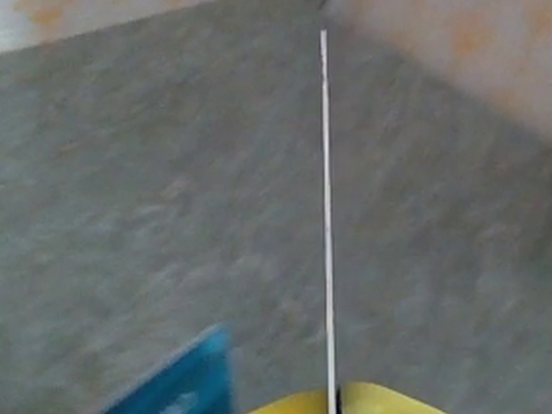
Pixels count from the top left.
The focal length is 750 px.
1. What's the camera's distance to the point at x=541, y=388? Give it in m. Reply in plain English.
The camera is separated from the point at x=541, y=388 by 0.471 m.
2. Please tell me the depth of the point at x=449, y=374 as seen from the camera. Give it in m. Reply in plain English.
The distance between the lens and the point at x=449, y=374 is 0.466 m.
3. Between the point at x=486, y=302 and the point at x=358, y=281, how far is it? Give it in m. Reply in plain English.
The real-world distance between the point at x=358, y=281 and the point at x=486, y=302 is approximately 0.093 m.
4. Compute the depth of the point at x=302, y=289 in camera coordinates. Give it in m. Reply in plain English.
The point at x=302, y=289 lies at roughly 0.499 m from the camera.
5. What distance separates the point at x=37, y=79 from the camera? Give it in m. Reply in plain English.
The depth at the point at x=37, y=79 is 0.623 m.
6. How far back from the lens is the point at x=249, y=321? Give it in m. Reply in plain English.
The camera is separated from the point at x=249, y=321 by 0.470 m.
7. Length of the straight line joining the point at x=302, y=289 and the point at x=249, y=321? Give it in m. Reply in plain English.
The distance of the point at x=302, y=289 from the point at x=249, y=321 is about 0.048 m.
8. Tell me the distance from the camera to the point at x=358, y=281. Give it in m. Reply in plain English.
The distance from the camera to the point at x=358, y=281 is 0.513 m.
